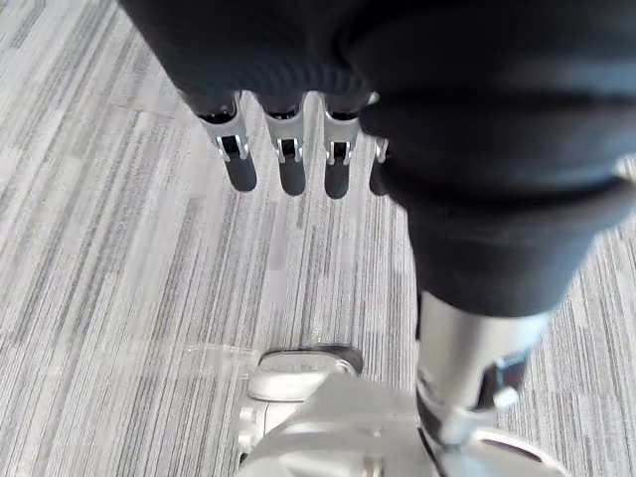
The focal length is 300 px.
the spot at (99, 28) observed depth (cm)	69.6
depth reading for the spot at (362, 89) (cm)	7.0
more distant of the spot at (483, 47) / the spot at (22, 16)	spot at (22, 16)
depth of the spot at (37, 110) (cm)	61.5
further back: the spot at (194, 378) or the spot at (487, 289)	spot at (194, 378)
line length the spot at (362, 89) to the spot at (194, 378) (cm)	58.7
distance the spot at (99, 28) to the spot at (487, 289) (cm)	98.7
